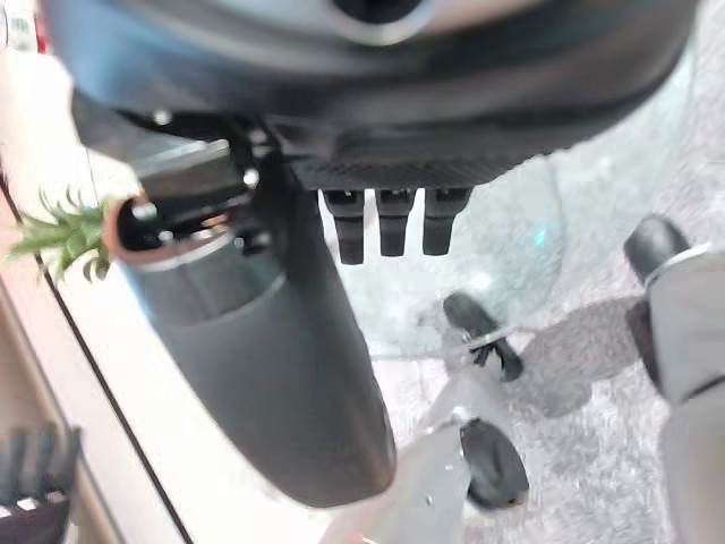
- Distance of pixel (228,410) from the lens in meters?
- Approx. 0.062 meters.
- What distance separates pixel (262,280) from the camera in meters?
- Approx. 0.050 meters.
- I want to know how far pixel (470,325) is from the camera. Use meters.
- Approx. 0.672 meters.
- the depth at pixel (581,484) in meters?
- Approx. 0.583 meters.
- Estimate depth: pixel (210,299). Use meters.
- Approx. 0.049 meters.
